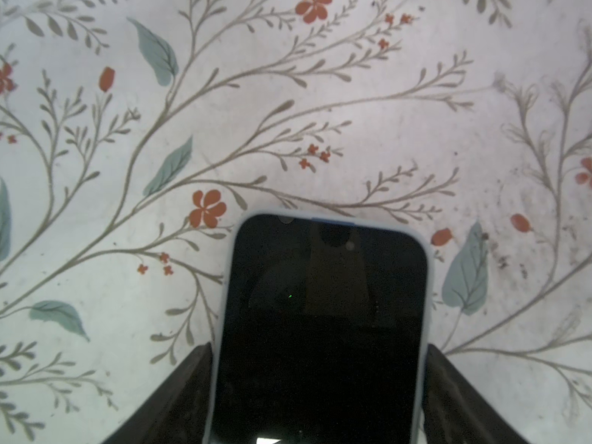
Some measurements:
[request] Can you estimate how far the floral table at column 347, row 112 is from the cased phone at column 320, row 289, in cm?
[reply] Around 7 cm.
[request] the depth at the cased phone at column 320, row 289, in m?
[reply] Around 0.10 m.
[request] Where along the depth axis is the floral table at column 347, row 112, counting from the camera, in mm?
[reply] Around 102 mm.
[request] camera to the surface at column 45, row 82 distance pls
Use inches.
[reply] Around 5 in.
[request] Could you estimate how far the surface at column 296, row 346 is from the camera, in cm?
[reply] Around 10 cm.
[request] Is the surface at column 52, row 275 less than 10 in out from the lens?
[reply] Yes.
